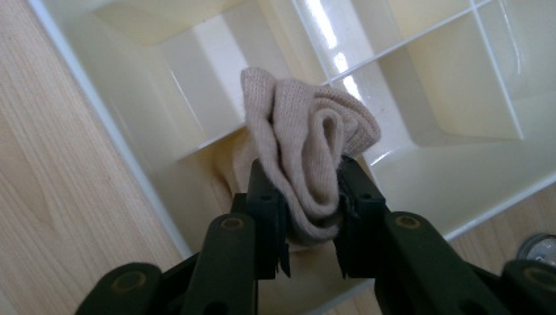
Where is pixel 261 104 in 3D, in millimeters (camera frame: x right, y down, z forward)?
(-5, -16, 85)

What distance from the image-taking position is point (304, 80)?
15.2cm

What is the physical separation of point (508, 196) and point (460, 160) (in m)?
0.042

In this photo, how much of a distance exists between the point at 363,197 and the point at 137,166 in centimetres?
6.0

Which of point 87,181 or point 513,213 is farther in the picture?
point 513,213

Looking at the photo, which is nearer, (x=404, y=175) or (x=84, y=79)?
(x=84, y=79)

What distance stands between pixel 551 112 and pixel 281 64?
5.05 inches

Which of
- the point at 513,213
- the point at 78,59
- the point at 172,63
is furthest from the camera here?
the point at 513,213

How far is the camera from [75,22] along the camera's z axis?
80 millimetres

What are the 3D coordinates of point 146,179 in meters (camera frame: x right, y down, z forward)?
(-0.035, 0.006, 0.075)

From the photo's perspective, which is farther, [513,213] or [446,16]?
[513,213]

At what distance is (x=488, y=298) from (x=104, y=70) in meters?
0.105

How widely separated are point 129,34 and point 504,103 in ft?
0.525

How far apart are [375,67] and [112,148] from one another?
14.8 cm

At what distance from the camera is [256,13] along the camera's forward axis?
0.145m

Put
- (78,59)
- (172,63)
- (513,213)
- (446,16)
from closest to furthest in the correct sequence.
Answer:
1. (78,59)
2. (446,16)
3. (172,63)
4. (513,213)

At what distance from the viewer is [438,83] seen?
0.145 meters

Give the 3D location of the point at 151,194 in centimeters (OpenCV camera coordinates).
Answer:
(-3.3, 1.0, 7.6)

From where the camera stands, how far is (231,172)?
15.3cm

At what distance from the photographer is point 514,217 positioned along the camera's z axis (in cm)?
17.7

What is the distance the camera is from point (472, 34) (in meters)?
0.114

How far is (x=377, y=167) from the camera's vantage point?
0.162 m

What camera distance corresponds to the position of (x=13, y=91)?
0.142 m
